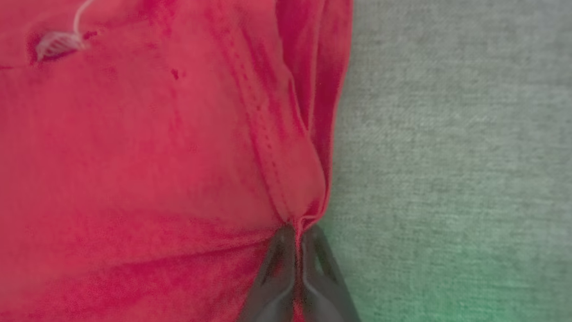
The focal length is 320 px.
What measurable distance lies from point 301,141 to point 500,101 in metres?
0.055

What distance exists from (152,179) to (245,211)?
30 millimetres

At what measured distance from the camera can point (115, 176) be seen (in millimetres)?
96

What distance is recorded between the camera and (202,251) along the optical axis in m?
0.093

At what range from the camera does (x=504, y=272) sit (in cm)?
8.2

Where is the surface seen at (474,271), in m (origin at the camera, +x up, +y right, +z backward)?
(-0.030, 0.052, -0.083)

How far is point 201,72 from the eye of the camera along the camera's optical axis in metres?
0.092

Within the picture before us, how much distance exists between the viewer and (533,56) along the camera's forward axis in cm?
8.4

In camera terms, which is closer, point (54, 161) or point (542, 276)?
point (542, 276)

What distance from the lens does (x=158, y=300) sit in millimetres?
95

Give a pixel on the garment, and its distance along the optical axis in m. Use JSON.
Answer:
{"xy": [74, 193], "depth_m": 0.099}

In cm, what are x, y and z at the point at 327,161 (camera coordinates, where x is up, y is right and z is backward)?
(0.0, 1.2, -9.0)

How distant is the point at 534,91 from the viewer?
0.084 metres

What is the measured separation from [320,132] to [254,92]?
22 mm

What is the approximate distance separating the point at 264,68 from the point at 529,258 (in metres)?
0.088

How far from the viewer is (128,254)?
96 mm
